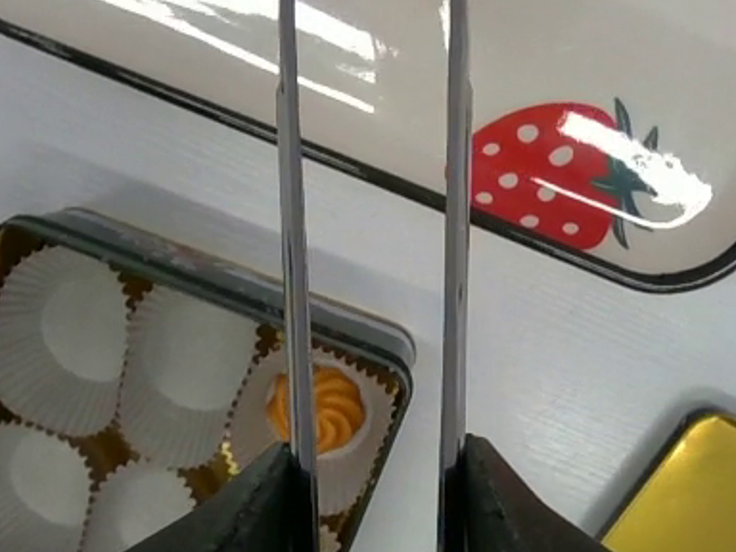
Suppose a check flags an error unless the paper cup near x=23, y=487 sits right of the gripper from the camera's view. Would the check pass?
no
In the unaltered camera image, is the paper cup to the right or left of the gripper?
left
